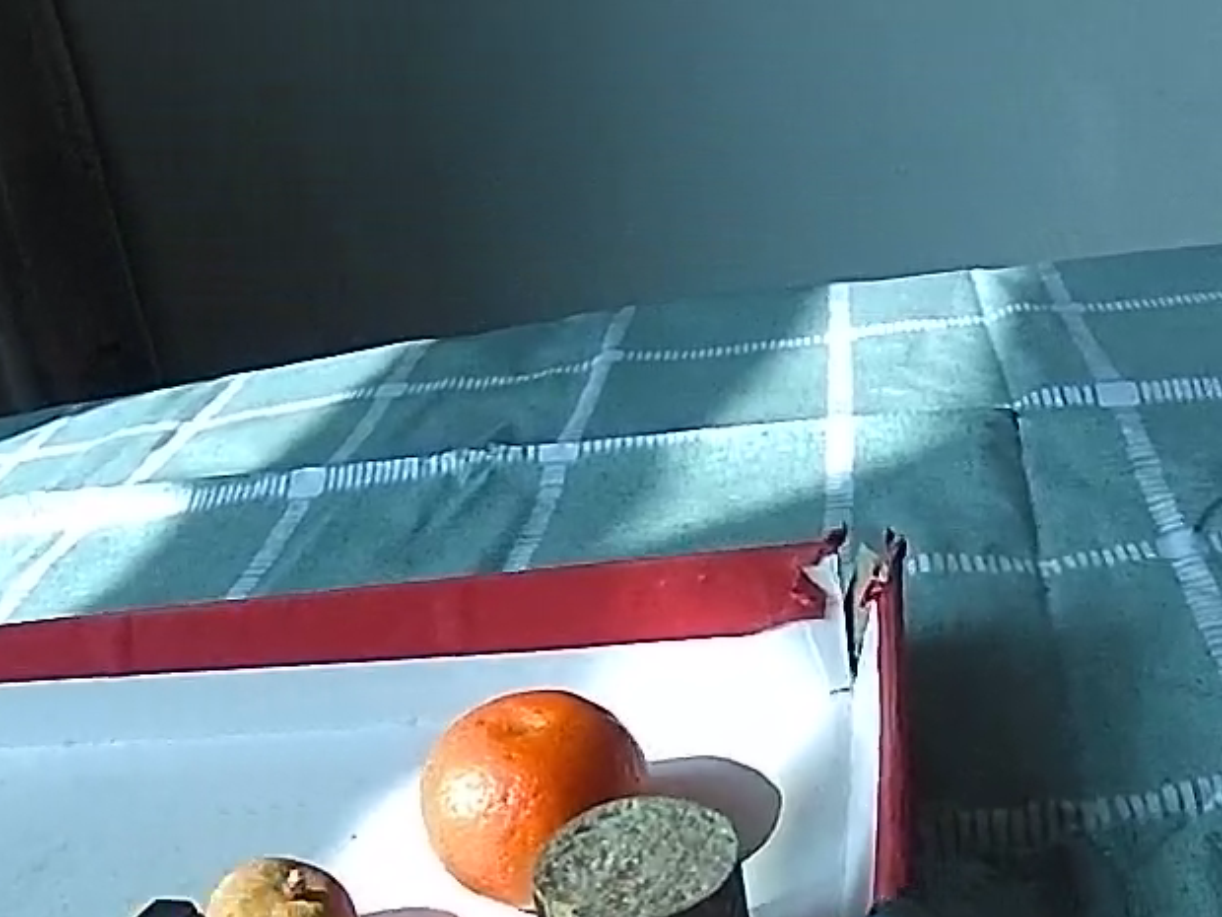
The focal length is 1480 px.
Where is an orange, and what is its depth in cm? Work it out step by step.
Pixel: (533, 793)
Edges: (441, 863), (597, 707)
Size in the image = √((597 - 441)² + (863 - 707)²) = 221 px
True size ≈ 4.1 cm
Distance from the camera = focal length · true size / size in the image = 1480 · 4.1 / 221 = 27.5 cm
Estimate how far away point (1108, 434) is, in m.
0.415
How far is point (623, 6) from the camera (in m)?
1.093
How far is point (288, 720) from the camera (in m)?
0.354
